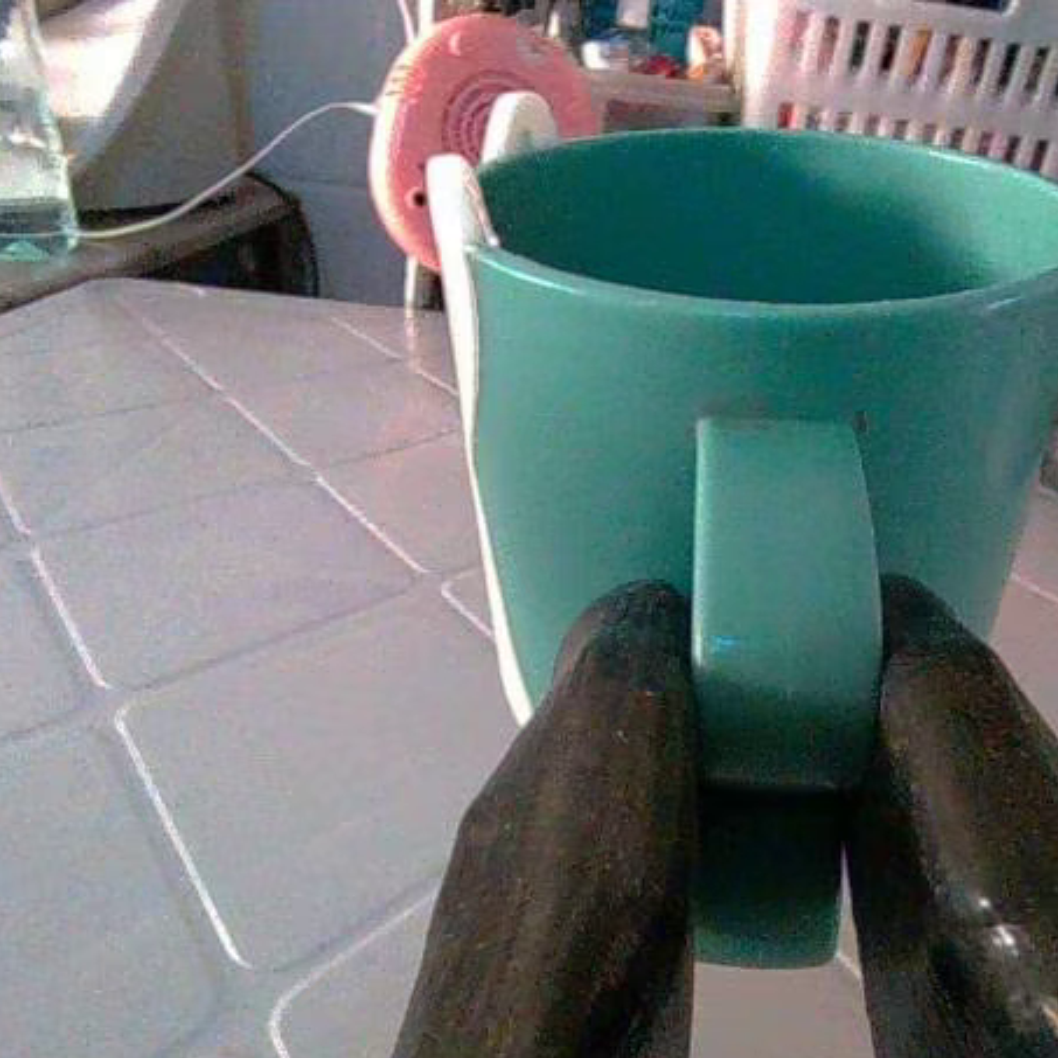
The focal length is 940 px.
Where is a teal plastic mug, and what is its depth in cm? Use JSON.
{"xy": [767, 360], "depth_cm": 8.7}
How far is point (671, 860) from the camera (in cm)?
6.0
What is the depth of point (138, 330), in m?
0.55
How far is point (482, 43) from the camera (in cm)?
55.0
